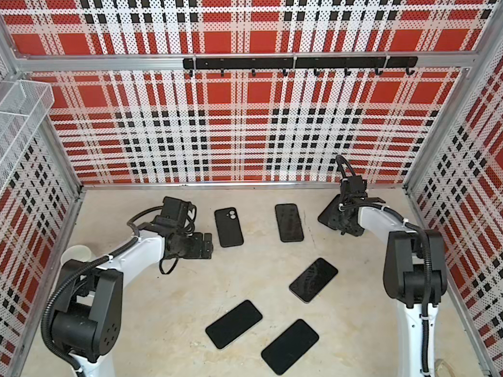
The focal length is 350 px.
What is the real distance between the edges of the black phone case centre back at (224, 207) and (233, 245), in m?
0.144
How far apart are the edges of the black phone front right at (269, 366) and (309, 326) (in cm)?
14.2
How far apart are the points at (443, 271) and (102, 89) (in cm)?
94.4
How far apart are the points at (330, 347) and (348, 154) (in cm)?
64.6
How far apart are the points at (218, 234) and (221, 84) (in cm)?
43.9
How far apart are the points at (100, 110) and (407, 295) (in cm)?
93.3
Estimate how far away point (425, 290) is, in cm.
63.5
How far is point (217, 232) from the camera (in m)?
1.100
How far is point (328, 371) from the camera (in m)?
0.848
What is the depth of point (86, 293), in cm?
55.4
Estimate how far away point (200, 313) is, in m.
0.935
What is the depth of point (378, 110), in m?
1.059
